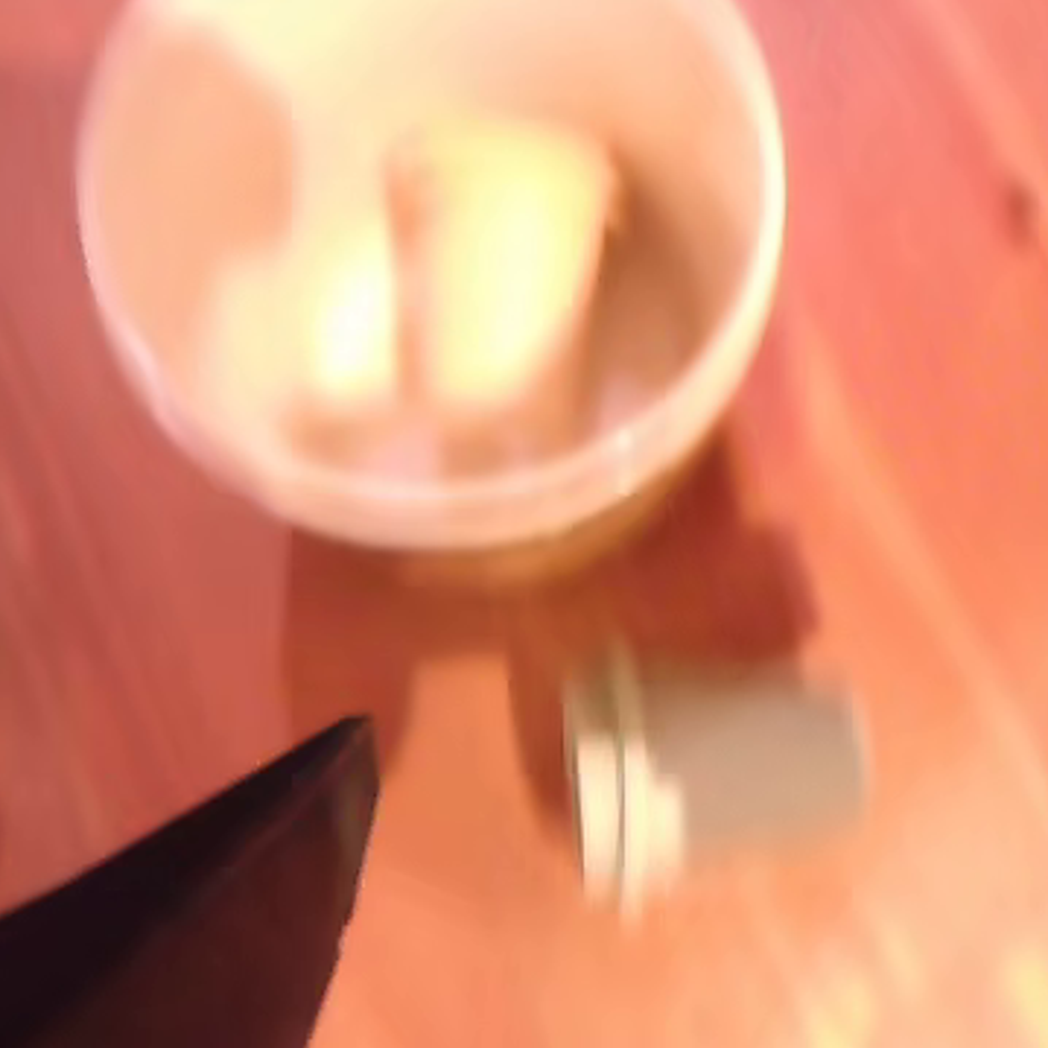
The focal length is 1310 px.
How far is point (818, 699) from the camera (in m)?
0.202
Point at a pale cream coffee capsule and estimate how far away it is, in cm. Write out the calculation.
Position in the image: (702, 766)
Edges: (573, 787), (866, 751)
Size in pixels = sqrt((866 - 573)**2 + (787 - 751)**2) = 295 px
Real size ~ 4.5 cm
Distance = focal length * real size / size in pixels = 1310 * 4.5 / 295 = 20.0 cm
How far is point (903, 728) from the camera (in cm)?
21.9
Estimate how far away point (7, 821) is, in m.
0.215
